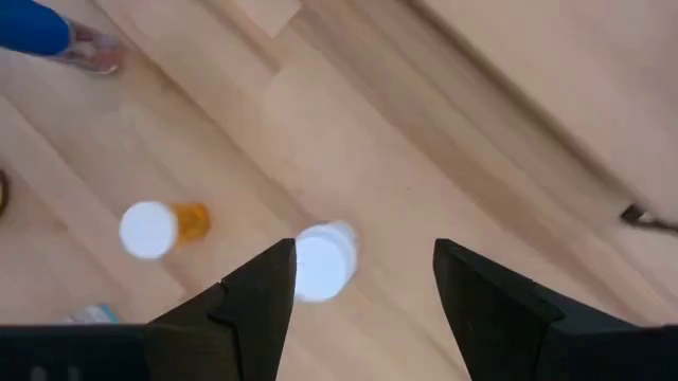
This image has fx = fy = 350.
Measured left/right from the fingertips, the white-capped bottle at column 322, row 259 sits 0.8 inches to the left.
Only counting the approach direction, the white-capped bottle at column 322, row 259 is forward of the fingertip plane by 3.8 inches.
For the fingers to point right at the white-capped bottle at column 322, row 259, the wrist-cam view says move down.
